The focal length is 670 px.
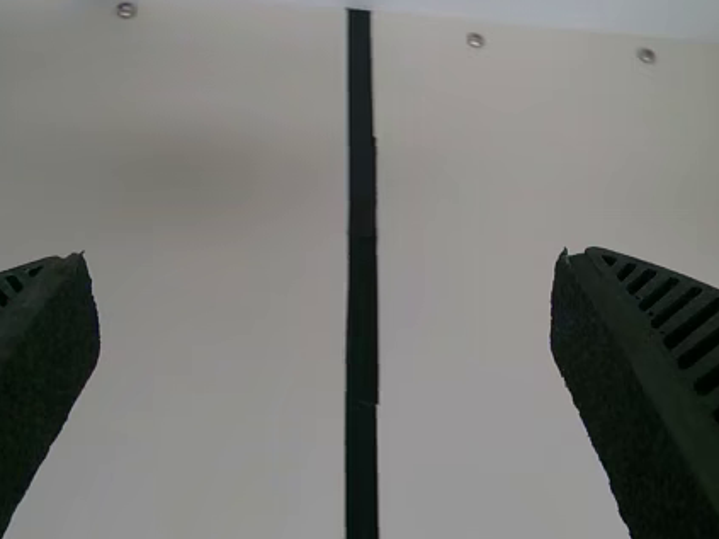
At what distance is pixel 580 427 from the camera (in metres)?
0.400

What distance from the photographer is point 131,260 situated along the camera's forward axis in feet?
1.325

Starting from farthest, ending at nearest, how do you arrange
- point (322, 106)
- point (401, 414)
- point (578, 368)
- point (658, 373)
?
point (322, 106), point (401, 414), point (578, 368), point (658, 373)

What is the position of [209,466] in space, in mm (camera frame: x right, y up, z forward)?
(-80, -106, 368)

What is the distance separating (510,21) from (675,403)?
486 millimetres

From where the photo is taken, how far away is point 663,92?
50.2 centimetres

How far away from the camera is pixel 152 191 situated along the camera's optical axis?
1.385 ft

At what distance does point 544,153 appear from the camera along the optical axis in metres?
0.468

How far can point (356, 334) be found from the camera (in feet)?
1.325

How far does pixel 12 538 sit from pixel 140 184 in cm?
20.7

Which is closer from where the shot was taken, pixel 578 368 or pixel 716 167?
pixel 578 368

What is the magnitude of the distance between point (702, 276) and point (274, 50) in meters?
0.337

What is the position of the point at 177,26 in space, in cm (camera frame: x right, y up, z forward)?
(-13.1, 17.4, 47.0)

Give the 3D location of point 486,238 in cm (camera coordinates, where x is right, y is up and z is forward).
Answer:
(8.4, 2.0, 43.7)

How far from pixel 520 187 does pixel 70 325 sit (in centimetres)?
38.7

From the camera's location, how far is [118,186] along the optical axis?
42.0cm

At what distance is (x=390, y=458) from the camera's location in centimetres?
38.1

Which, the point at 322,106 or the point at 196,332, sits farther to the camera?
the point at 322,106

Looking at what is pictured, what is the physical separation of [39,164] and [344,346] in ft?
0.734

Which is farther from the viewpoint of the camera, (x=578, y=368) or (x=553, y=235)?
(x=553, y=235)

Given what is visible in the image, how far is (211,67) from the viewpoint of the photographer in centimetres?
46.1

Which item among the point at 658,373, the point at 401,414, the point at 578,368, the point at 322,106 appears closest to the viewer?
the point at 658,373

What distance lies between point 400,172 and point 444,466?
0.620ft
